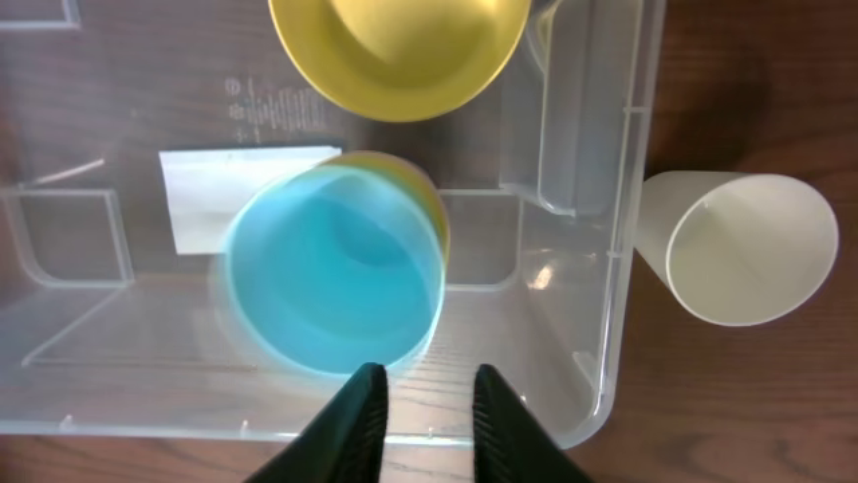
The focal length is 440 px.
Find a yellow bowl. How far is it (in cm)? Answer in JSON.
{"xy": [400, 58], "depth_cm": 24.4}
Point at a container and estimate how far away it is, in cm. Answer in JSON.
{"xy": [138, 79], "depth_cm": 27.3}
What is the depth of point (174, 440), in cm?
35.3
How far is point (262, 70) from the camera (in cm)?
26.8
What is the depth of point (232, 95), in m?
0.27
